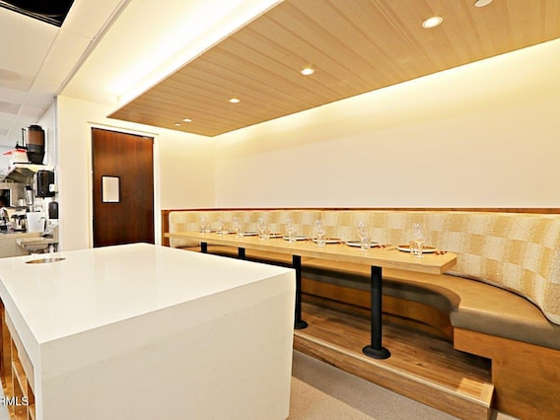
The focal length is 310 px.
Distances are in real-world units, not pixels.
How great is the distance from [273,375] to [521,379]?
1348 millimetres

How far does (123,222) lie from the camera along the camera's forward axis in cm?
475

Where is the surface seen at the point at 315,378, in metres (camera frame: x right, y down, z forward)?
(0.23, 1.13, 2.08)

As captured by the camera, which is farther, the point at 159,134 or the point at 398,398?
the point at 159,134

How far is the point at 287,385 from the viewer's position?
1.35m

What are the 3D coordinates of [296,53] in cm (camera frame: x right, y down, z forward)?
(13, -123, 243)

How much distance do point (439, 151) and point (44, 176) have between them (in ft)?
15.8

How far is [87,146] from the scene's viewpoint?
428cm

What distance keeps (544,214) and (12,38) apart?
4.77 m

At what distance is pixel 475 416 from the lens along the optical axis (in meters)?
1.61

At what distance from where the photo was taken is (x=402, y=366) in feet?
6.40

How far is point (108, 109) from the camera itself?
4.52 meters

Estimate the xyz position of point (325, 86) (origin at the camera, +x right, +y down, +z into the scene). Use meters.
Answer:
(0.47, -1.27, 3.17)

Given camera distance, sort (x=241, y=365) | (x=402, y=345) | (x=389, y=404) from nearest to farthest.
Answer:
1. (x=241, y=365)
2. (x=389, y=404)
3. (x=402, y=345)

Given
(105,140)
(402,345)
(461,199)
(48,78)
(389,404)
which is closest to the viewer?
(389,404)

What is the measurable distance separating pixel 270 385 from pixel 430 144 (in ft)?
9.30

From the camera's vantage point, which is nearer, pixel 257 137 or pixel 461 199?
pixel 461 199

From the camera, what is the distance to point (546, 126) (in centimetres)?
252

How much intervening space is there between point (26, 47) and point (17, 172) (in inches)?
107

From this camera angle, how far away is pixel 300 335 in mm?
2447

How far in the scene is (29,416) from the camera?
44.2 inches

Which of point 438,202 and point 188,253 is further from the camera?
point 438,202

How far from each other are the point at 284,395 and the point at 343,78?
8.85ft
